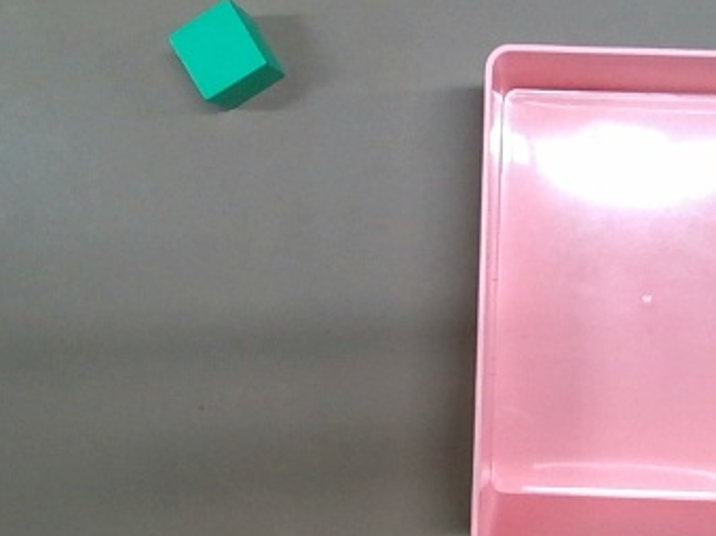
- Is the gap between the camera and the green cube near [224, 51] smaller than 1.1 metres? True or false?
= True
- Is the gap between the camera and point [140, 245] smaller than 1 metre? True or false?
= True
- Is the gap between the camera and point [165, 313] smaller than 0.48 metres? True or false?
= False
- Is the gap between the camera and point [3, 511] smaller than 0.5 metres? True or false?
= False
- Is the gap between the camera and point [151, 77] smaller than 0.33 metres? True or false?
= False
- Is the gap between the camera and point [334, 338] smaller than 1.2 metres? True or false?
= True
